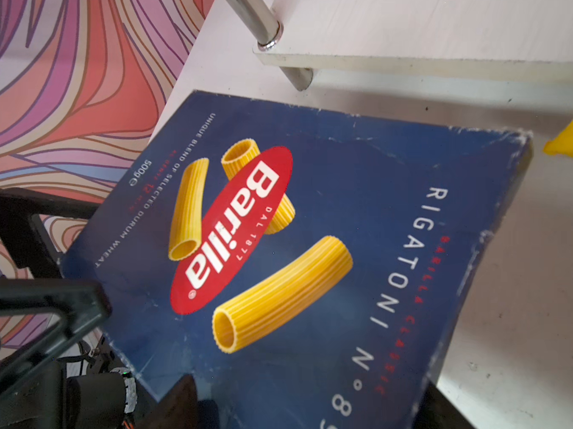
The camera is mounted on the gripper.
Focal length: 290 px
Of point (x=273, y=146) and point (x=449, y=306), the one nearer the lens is point (x=449, y=306).
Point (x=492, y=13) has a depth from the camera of 17.0 cm.
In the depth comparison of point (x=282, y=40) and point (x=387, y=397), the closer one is point (x=387, y=397).
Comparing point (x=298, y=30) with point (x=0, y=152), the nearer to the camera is point (x=298, y=30).
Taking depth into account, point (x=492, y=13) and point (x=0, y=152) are 62.0 cm apart.
